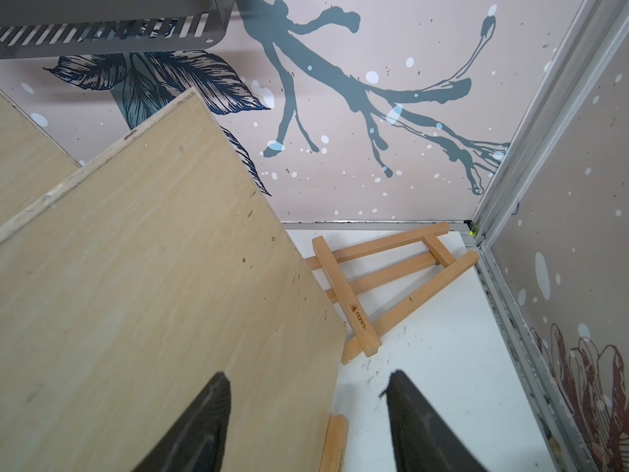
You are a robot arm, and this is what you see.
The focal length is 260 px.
which farther the spot at <12, 310> or the folded easel at <343, 295> = folded easel at <343, 295>
3D dist the spot at <12, 310> to the folded easel at <343, 295> (inches) = 13.2
viewer distance to the spot at <312, 70> (inches) = 15.0
measured distance the spot at <181, 354> to the spot at <595, 287> (inches) = 17.3
